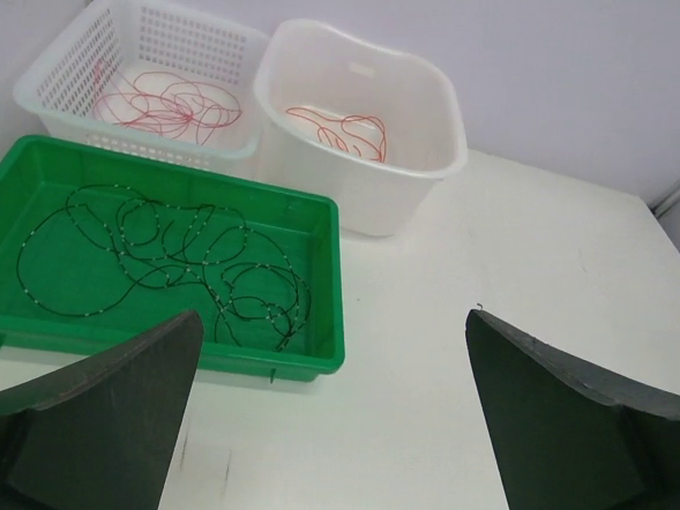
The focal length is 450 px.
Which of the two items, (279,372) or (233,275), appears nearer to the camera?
(279,372)

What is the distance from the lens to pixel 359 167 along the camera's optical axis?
1.752 ft

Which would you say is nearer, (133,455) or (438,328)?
(133,455)

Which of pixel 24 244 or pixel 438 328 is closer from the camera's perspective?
pixel 24 244

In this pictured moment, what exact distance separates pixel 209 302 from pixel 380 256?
0.807 feet

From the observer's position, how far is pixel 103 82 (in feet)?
2.188

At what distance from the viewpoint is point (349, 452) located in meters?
0.442

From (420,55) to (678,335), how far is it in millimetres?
633

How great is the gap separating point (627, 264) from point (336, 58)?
2.097ft

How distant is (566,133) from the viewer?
912 mm

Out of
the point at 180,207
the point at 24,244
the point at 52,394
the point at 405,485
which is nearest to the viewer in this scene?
the point at 52,394

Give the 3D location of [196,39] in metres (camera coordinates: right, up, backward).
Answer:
(-0.235, 0.353, -0.745)

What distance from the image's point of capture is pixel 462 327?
596mm

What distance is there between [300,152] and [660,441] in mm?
500

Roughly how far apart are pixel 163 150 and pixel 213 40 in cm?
33.4

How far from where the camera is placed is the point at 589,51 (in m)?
0.788

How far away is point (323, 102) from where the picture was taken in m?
0.819

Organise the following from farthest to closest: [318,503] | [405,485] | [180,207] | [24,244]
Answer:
1. [180,207]
2. [24,244]
3. [405,485]
4. [318,503]

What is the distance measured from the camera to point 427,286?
0.625 metres

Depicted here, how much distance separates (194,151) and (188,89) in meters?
0.303

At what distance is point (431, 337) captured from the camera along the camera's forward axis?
0.568 metres

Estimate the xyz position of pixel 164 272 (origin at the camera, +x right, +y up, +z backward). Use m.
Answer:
(-0.198, -0.020, -0.509)

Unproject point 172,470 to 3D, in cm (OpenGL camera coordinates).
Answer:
(-14.5, -18.7, -38.5)
